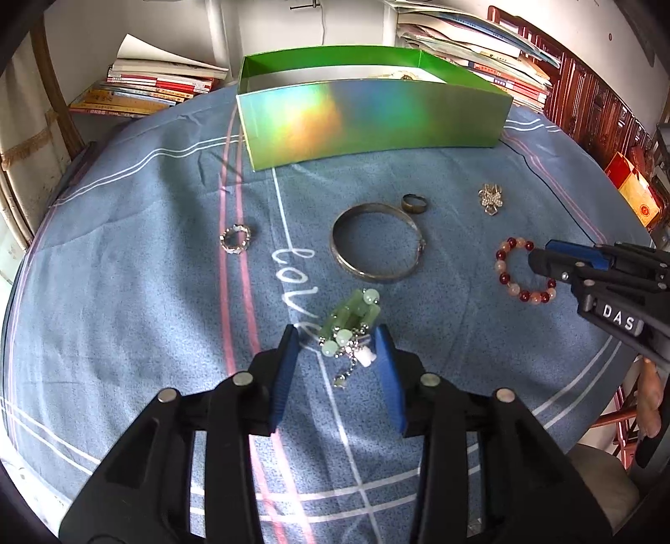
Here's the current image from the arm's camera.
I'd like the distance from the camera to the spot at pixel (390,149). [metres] roughly 0.221 m
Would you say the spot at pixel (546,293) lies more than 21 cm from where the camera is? no
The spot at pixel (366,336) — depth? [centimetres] roughly 12.4 cm
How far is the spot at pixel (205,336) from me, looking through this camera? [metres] roughly 0.126 m
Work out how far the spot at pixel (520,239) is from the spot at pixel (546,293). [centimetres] roughly 4.9 cm
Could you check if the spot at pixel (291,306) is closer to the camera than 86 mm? no
